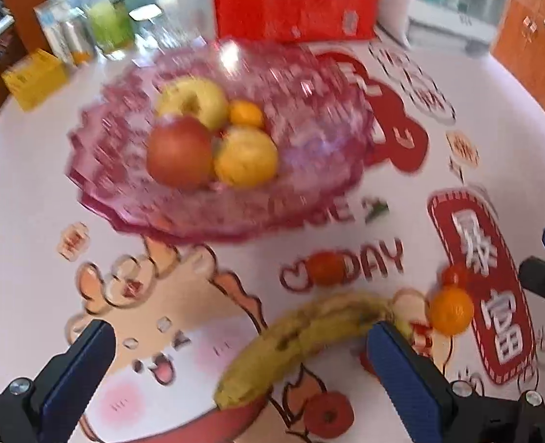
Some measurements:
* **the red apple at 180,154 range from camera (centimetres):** 22.7
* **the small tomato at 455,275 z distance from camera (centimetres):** 22.2
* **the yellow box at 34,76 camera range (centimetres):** 35.0
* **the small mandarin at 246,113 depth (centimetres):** 29.8
